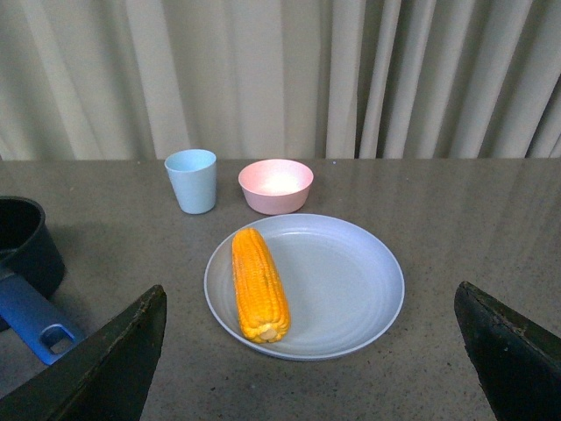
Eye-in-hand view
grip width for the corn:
1.9 inches.
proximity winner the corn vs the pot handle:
The pot handle.
